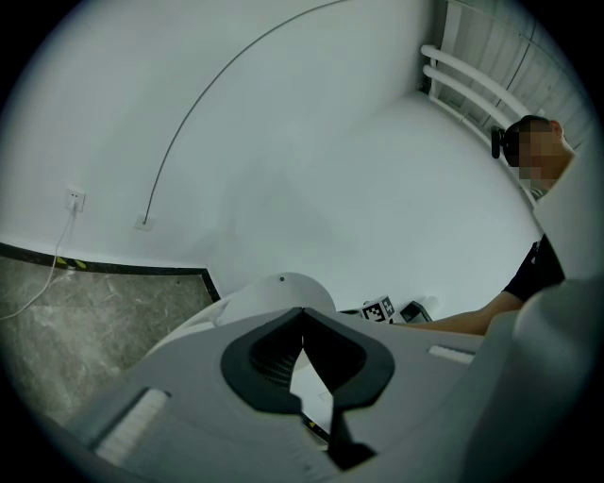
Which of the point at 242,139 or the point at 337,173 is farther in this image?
the point at 337,173

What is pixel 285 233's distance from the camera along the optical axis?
91.5 cm

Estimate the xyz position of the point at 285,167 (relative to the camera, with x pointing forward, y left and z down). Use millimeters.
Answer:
(847, 102, -464)

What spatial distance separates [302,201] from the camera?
0.919 meters

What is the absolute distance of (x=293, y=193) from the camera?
3.097 feet

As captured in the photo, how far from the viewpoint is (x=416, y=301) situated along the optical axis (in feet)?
2.066

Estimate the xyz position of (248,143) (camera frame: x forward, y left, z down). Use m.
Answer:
(0.578, 0.250, -0.457)

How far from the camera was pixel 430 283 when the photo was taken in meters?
0.622

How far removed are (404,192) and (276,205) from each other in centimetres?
83.6

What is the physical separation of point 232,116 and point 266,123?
0.166m

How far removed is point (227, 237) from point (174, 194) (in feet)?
1.777

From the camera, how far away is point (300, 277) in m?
0.516

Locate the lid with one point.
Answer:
(280, 291)

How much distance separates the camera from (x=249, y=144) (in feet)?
1.915

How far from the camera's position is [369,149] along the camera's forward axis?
84.3 centimetres

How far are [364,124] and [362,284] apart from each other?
1173 mm

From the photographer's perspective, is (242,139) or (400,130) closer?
(242,139)

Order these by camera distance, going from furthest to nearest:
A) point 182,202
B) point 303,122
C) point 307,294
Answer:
point 303,122
point 182,202
point 307,294
